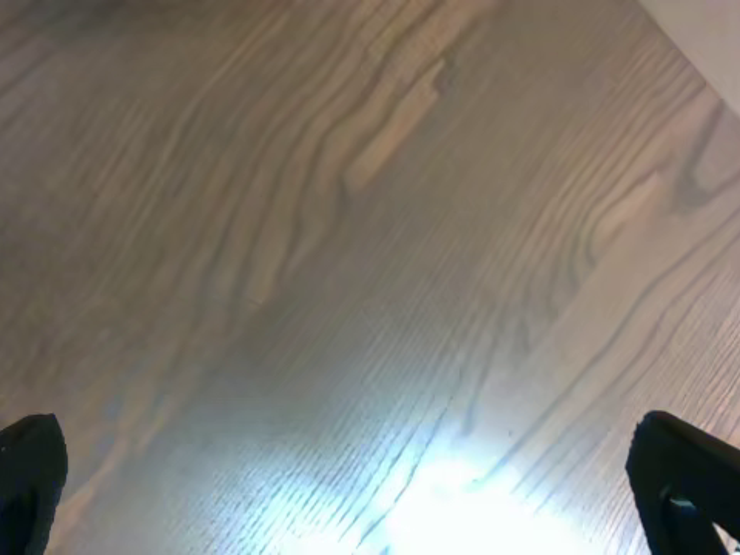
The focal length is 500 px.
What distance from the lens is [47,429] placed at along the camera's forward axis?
84 mm

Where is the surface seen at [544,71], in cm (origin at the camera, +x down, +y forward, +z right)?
(-15.8, 38.6, 13.4)

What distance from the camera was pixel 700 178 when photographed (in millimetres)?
422

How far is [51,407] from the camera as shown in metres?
0.310

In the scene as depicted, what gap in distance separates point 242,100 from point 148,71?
0.203 feet

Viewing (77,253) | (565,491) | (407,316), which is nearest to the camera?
(77,253)

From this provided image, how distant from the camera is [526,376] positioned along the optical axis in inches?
15.31

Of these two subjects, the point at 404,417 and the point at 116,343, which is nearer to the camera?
the point at 116,343

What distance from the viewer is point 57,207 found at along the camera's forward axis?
12.14 inches

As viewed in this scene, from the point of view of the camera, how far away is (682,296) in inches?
16.57

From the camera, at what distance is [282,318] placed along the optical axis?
343 millimetres

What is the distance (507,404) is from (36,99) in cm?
38.6

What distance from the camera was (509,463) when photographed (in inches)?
15.24

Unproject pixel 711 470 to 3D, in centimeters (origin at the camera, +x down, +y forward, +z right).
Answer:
(2.8, 7.3, 5.0)

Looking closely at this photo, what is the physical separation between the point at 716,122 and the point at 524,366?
26.5cm

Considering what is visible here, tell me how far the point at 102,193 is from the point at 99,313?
7.7 centimetres

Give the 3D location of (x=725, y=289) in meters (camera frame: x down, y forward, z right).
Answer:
(0.010, 0.431, 0.303)

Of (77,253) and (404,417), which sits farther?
(404,417)

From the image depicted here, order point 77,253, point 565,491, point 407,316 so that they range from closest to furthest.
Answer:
1. point 77,253
2. point 407,316
3. point 565,491

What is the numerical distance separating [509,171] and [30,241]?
0.332 m

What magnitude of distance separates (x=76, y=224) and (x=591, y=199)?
1.222 feet

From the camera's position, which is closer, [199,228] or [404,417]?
[199,228]

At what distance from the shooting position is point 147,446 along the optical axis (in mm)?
324
